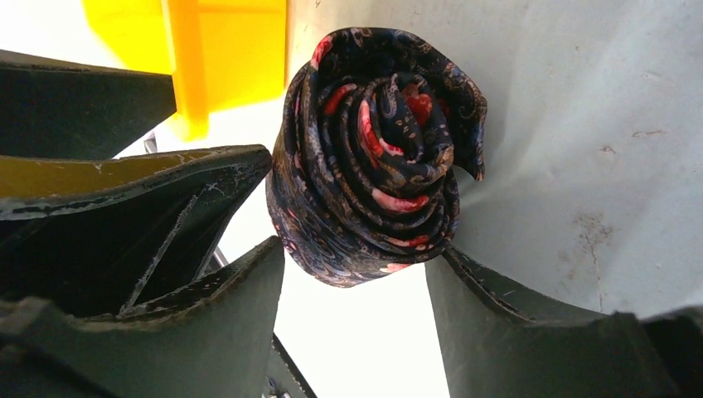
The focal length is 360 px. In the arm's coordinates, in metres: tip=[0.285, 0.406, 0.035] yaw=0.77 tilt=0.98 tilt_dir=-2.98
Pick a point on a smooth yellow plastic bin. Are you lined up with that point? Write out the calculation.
Smooth yellow plastic bin: pixel (210, 41)
Spot straight below the gripper: (352, 242)
Error right in the picture: about -0.068 m
Error up in the picture: about 0.079 m
Picture right, in the arm's axes = (cos(yaw), sin(yaw)) = (cos(0.77), sin(0.77)) = (0.718, 0.696)
Picture up, in the arm's axes = (-sin(yaw), cos(yaw)) = (-0.696, 0.718)
Move = error right * picture right + error up * picture up = -0.068 * (0.718, 0.696) + 0.079 * (-0.696, 0.718) = (-0.104, 0.009) m
Target = tip + move = (0.285, 0.406) + (-0.104, 0.009) = (0.181, 0.415) m
Distance to move = sqrt((-0.104)^2 + 0.009^2) = 0.104 m
Lined up (within 0.02 m)? 0.104 >= 0.02, so no
